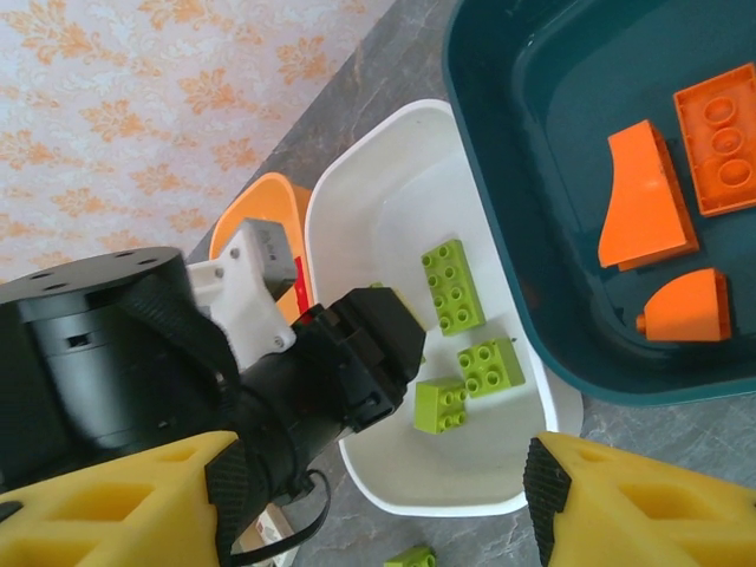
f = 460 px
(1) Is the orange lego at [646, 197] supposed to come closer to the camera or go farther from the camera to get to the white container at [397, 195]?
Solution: farther
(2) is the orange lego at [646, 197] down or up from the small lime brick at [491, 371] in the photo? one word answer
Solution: up
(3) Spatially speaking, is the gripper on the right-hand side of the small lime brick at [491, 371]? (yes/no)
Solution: no
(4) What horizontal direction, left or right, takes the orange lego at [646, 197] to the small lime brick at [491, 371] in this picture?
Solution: left
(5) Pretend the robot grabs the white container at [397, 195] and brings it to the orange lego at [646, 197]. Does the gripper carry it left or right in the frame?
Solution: right
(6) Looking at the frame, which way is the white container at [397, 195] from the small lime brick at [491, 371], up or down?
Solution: up
